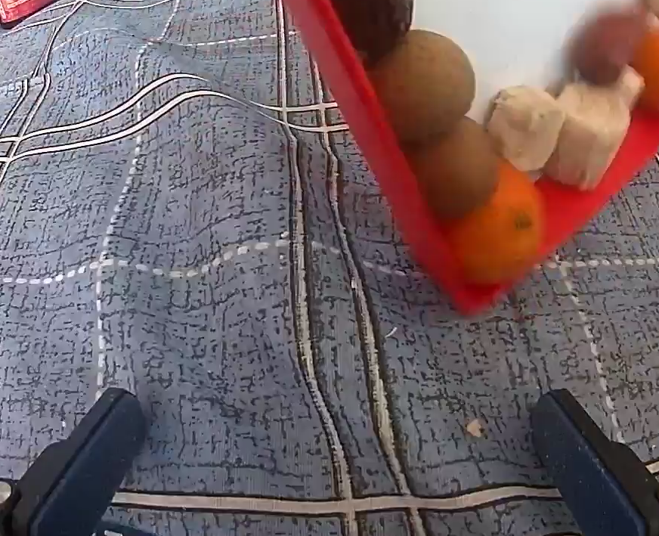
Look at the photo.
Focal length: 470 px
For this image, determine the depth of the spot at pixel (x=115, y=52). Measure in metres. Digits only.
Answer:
0.201
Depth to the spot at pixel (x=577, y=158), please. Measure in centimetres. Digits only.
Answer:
11.7
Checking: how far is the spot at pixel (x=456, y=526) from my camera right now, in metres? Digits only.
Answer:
0.093
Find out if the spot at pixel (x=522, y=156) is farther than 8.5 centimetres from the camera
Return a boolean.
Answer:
true
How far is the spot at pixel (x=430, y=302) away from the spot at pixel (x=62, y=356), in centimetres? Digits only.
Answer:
10.9
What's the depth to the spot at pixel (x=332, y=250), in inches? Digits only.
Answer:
5.5
